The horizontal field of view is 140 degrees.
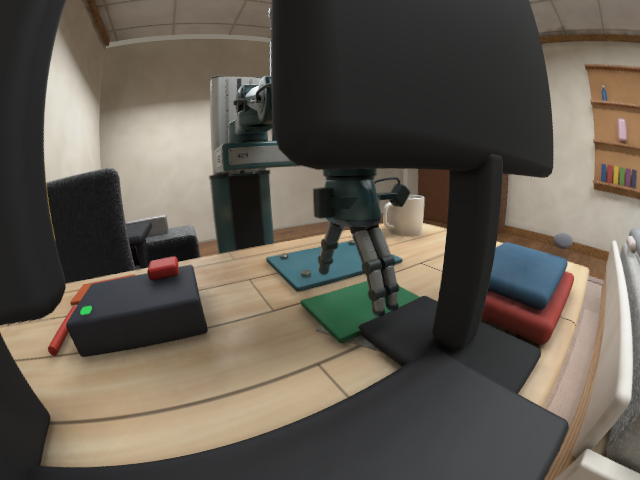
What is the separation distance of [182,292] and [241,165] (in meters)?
0.497

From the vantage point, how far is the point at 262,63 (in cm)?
325.1

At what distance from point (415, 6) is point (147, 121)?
3779mm

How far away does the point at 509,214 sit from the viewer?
10.438ft

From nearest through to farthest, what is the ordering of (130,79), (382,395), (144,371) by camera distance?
(382,395), (144,371), (130,79)

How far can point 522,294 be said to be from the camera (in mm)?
239

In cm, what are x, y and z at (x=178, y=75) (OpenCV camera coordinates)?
(-194.0, -225.6, 271.6)

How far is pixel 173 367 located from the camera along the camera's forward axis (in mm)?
219

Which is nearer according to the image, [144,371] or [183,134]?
[144,371]

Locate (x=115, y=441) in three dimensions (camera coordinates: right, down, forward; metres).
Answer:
(-0.164, 0.161, 0.117)

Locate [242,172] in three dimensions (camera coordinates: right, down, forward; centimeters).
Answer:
(-27.9, -24.3, 89.2)

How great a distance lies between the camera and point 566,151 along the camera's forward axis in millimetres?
2187

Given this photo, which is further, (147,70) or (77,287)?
(147,70)

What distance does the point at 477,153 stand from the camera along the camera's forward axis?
0.487 ft

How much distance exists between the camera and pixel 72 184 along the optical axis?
55.1 cm

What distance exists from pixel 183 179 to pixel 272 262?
3.305 meters

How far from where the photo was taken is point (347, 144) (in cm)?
9.8

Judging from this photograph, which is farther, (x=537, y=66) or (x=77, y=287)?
(x=77, y=287)

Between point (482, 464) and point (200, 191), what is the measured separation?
374.5cm

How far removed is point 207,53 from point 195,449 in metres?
4.166

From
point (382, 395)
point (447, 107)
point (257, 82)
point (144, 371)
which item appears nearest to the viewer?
point (447, 107)

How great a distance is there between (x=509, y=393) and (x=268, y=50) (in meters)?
4.430

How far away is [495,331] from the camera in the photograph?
229mm
